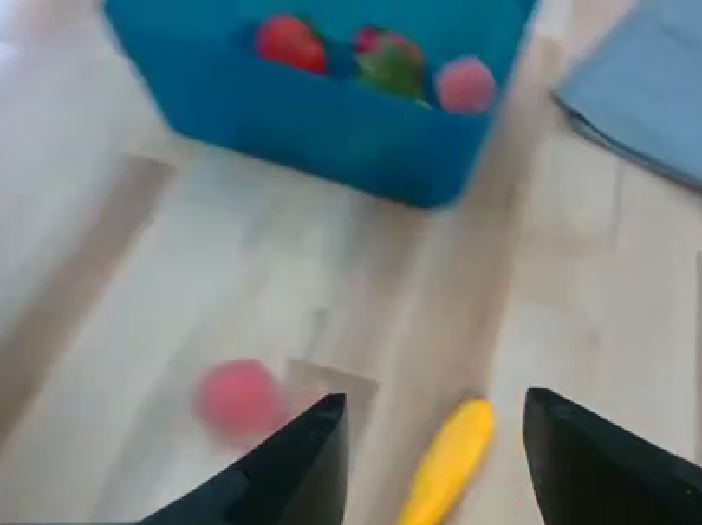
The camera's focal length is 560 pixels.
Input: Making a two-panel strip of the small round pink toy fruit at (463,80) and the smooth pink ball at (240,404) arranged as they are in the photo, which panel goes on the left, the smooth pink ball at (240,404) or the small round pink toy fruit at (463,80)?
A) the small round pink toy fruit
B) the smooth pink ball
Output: B)
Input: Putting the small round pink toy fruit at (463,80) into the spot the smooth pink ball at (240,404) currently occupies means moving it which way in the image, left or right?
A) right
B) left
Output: B)
